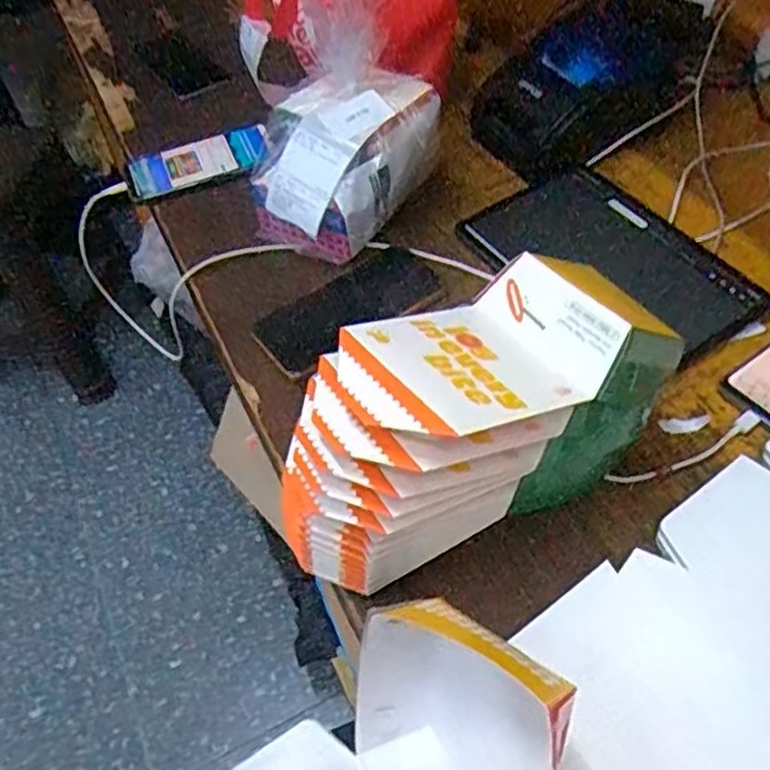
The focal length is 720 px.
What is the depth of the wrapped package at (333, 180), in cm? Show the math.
Opposite edges: (337, 78), (337, 265)
Physical size ~ 18.3 cm
Size in pixels = 265 - 78 = 187 px
Depth = focal length * physical size / size in pixels = 720 * 18.3 / 187 = 70.5 cm
